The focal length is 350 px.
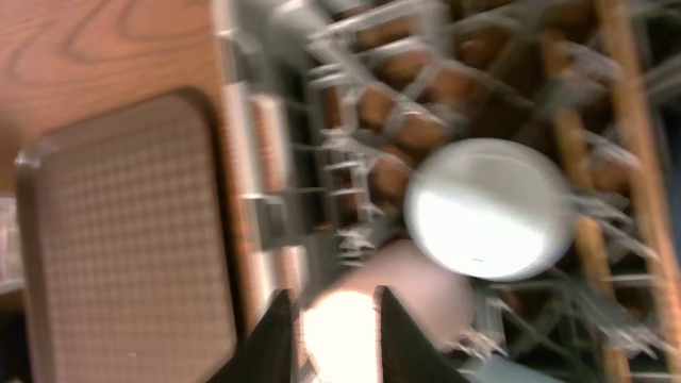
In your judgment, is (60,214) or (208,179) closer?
(208,179)

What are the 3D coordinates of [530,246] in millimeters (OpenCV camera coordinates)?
(79, 23, 140)

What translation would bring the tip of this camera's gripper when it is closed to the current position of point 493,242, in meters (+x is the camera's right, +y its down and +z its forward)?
(0.066, -0.013, 0.050)

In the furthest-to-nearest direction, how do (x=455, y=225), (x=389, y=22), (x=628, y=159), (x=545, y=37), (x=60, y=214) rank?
(x=60, y=214), (x=389, y=22), (x=545, y=37), (x=628, y=159), (x=455, y=225)

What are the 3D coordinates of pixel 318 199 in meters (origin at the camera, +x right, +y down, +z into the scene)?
(-0.014, 0.007, 0.264)

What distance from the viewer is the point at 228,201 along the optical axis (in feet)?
1.030

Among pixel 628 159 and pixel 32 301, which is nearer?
pixel 628 159

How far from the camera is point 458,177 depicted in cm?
15.0

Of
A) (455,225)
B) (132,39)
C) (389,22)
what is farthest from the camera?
(132,39)

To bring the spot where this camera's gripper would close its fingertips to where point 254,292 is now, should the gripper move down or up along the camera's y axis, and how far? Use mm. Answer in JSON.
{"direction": "down", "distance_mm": 54}

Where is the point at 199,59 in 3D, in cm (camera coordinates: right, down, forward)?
(-13.0, -12.4, 32.5)

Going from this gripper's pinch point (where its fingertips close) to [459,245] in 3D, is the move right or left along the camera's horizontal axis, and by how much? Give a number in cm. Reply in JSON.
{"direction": "right", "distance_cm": 5.3}

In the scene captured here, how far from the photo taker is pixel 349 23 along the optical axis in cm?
25.7

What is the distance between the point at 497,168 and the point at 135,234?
1.166 feet

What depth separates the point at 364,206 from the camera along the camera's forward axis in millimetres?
262

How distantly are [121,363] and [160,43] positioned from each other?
1.117ft

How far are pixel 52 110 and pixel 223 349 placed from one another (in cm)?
34.8

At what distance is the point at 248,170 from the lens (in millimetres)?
199

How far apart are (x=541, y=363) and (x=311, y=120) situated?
0.759ft

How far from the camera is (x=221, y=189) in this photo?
31.6 cm

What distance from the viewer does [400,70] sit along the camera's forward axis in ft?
0.826

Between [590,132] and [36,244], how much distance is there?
1.863 ft

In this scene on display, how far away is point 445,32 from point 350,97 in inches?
3.15

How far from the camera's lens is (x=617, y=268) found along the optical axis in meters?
0.201

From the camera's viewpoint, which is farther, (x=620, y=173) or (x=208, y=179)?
(x=208, y=179)

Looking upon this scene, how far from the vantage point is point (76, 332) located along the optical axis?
1.301ft

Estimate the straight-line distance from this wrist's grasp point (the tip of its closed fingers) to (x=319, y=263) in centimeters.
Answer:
14.4
